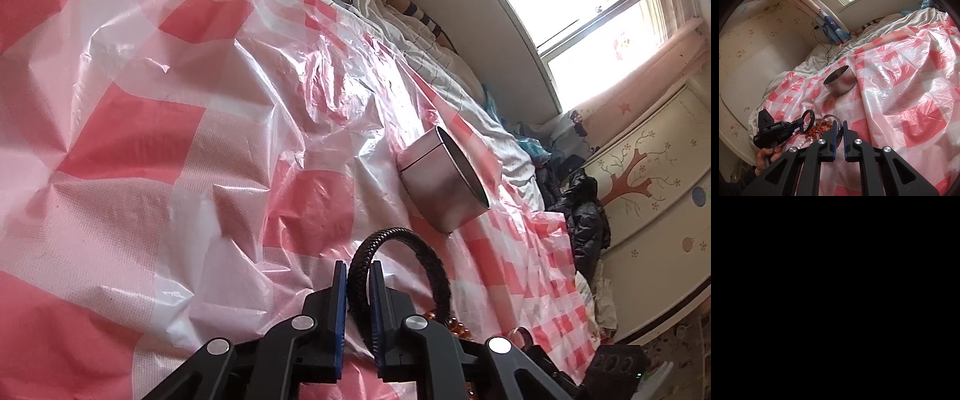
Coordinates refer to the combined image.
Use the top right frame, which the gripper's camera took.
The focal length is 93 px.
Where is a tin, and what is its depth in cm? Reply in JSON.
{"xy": [841, 81], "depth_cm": 25.2}
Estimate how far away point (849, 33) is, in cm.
84.0
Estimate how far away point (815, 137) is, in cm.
18.5
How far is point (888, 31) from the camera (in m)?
0.450
